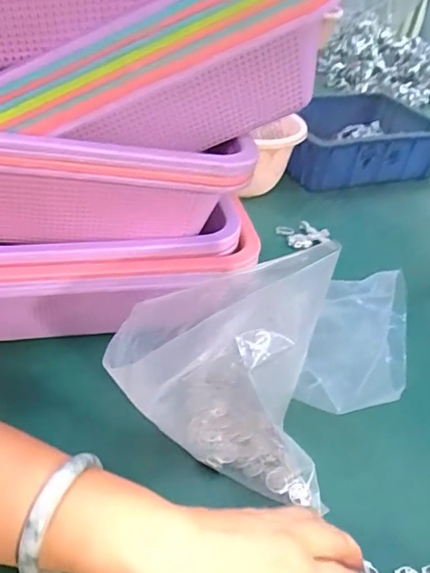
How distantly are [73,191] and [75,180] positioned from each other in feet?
0.038

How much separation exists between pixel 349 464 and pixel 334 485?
24 mm

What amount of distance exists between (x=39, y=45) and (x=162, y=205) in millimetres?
124

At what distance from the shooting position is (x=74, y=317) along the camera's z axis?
412 millimetres

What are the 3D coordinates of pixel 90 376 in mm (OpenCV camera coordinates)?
(-103, 75, 410)

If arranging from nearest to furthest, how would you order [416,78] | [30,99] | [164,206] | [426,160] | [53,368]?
[30,99] < [164,206] < [53,368] < [426,160] < [416,78]

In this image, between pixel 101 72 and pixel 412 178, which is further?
pixel 412 178

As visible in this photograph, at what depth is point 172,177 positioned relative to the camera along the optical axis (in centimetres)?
34.5

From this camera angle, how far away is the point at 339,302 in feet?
1.377

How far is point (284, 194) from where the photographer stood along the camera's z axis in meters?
0.720

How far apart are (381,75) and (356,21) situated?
0.484 m

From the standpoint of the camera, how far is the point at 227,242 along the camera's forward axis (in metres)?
0.404

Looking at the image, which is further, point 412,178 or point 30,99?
point 412,178

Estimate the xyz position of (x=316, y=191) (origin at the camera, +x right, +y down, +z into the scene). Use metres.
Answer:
(0.137, -0.129, 0.737)

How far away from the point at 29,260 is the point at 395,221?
0.491m

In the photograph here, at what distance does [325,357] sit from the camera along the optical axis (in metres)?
0.377

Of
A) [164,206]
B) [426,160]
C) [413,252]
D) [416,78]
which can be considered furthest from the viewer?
[416,78]

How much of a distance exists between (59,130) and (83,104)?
0.070 feet

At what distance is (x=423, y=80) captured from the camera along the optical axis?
1096mm

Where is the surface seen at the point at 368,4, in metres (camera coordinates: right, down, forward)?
(0.407, -0.753, 1.493)

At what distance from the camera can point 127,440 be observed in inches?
14.56

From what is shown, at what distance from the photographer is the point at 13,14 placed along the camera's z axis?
27.1cm

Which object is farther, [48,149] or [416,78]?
[416,78]
